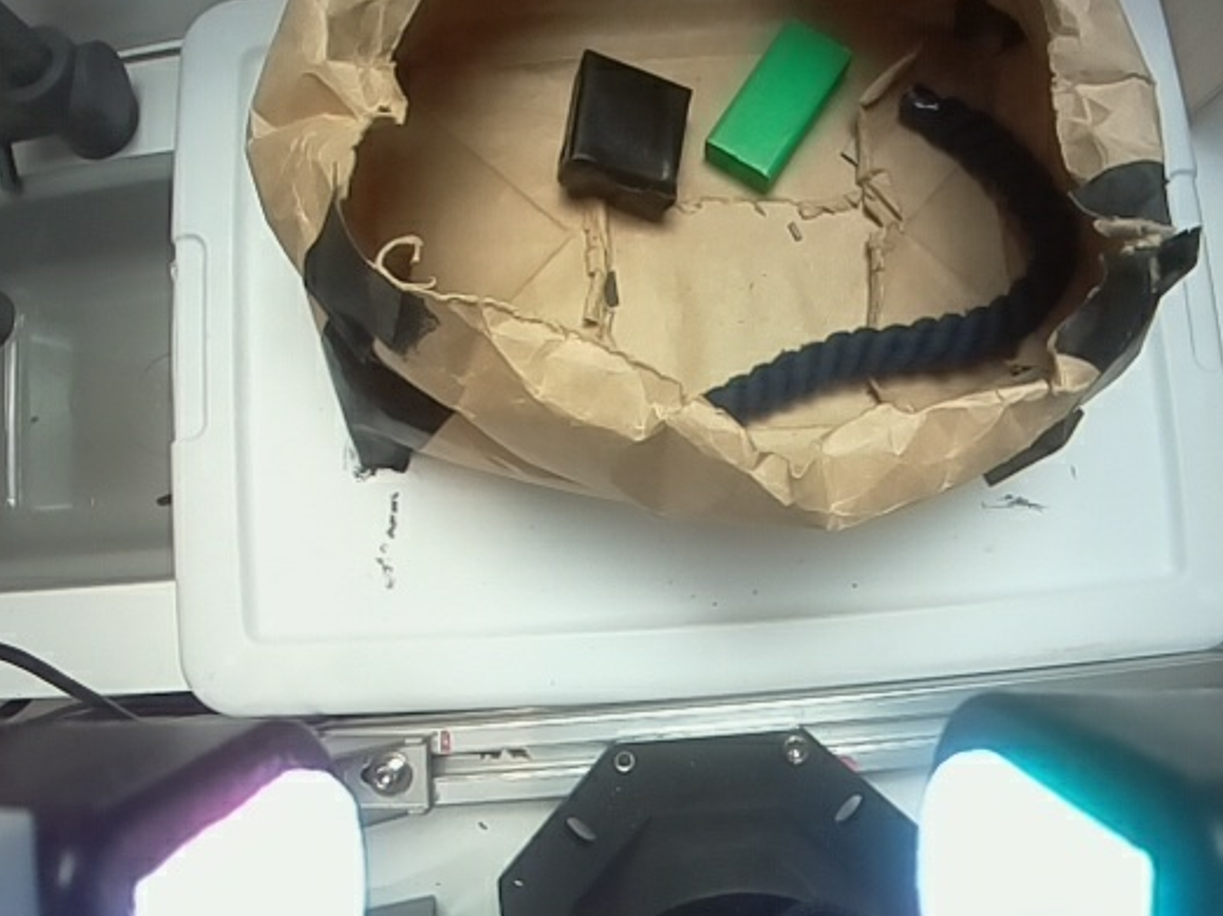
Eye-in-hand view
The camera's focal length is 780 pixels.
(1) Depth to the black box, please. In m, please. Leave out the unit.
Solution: 0.276
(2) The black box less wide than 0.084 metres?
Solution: yes
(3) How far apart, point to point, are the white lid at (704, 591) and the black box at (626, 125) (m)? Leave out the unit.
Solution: 0.173
